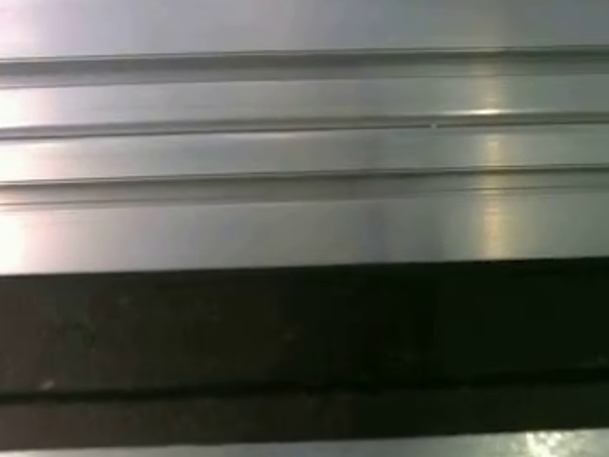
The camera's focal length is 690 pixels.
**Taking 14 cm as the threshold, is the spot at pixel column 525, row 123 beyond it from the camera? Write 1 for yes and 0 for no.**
1

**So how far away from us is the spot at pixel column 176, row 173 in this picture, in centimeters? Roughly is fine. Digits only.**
23

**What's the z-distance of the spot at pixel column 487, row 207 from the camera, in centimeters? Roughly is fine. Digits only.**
23

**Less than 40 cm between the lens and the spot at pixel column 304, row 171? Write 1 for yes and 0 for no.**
1

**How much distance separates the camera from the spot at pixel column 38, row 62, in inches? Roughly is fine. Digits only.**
9

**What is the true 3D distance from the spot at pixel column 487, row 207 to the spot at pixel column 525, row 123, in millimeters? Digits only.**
31

